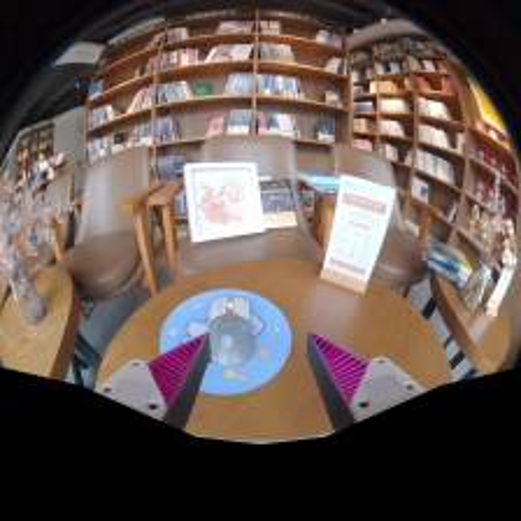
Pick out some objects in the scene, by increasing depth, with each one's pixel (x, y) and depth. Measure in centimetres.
- gray computer mouse: [231, 340]; 24.1 cm
- round blue mouse pad: [270, 331]; 30.3 cm
- wooden side table: [375, 322]; 31.4 cm
- white menu sign: [364, 205]; 31.8 cm
- brown leather chair: [398, 263]; 64.6 cm
- brown leather chair: [112, 250]; 66.8 cm
- white picture frame: [222, 198]; 73.8 cm
- book: [277, 196]; 84.0 cm
- brown leather chair: [273, 154]; 84.9 cm
- book: [324, 129]; 155.8 cm
- book: [215, 124]; 157.3 cm
- book: [419, 189]; 165.5 cm

